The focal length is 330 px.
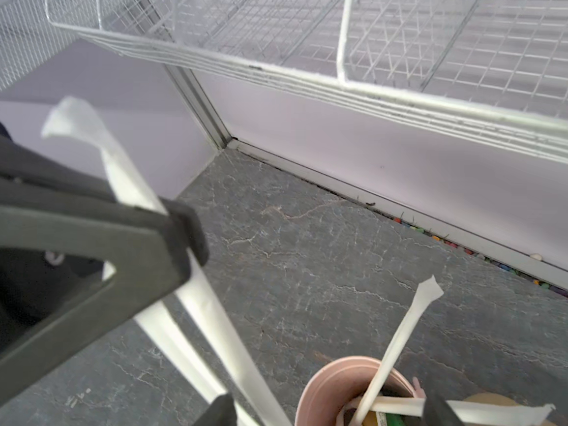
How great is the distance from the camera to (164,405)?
417mm

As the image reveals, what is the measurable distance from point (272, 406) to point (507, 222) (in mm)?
354

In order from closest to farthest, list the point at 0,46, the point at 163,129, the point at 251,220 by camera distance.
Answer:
the point at 0,46 → the point at 251,220 → the point at 163,129

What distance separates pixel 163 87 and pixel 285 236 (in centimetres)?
36.2

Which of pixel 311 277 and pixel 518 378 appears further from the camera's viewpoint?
pixel 311 277

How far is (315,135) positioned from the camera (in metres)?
0.505

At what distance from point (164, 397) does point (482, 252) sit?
42.5cm

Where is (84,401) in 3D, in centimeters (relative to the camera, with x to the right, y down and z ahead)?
(-25.9, 23.5, 47.0)

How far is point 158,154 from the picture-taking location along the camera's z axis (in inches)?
26.93

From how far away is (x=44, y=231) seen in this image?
7.6cm

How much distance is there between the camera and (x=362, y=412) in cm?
22.0

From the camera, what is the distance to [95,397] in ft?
1.531

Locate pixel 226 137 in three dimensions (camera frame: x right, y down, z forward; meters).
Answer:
(-0.115, -0.148, 0.732)

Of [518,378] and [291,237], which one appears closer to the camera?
[518,378]

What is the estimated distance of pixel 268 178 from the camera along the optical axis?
59.0 centimetres

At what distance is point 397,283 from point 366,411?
7.49 inches

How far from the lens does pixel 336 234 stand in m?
0.463

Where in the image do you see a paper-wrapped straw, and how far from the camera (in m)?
(129, 182), 0.078 m
